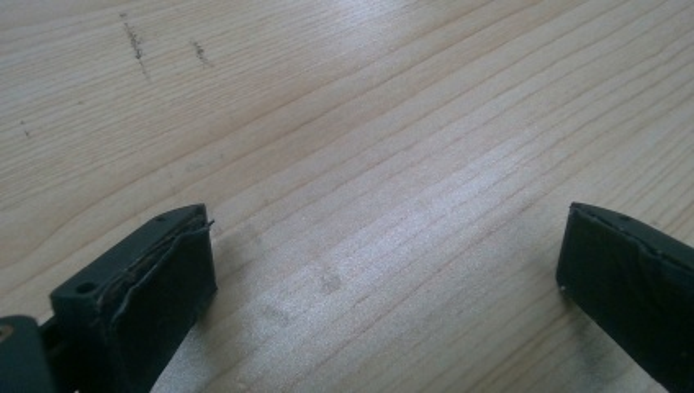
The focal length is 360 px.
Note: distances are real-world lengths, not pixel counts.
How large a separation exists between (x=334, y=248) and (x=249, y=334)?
0.105 feet

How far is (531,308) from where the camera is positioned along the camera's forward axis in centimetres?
9.4

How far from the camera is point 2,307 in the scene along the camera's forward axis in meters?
0.10

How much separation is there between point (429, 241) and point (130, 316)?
7.5cm

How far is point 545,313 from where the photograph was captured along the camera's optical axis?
3.70 inches

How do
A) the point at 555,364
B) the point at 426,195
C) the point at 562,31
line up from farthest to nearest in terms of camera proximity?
the point at 562,31 > the point at 426,195 > the point at 555,364

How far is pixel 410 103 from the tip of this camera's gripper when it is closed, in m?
0.04

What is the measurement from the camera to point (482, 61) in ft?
0.44

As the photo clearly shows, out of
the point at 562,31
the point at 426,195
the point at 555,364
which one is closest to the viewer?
the point at 555,364

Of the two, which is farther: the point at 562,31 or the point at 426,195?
the point at 562,31

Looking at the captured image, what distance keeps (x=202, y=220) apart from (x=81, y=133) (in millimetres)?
73

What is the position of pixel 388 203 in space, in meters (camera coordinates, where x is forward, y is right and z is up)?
(0.108, 0.012, -0.002)

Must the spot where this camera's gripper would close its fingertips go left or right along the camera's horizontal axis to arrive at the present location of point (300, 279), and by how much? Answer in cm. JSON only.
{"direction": "left", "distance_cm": 2.3}

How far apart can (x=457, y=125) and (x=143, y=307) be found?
0.10 metres

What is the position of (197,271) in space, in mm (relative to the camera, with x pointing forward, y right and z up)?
(79, -33, -16)

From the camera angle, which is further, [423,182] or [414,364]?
[423,182]

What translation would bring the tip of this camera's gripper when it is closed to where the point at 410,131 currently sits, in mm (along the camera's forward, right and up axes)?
(6, 12, 29)

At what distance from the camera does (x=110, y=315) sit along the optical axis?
2.17 inches

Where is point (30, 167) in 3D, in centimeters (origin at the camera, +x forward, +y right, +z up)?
(11.4, -10.3, 0.9)

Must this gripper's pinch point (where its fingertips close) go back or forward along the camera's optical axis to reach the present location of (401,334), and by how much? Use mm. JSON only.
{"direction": "back", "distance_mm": 22}

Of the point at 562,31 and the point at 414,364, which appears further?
the point at 562,31

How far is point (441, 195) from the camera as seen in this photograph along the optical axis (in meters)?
0.11

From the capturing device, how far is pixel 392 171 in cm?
11.3

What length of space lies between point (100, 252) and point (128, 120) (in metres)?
0.05

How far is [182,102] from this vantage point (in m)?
0.13

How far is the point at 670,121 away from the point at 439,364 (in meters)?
0.12

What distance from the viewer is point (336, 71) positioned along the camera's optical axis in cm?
13.2
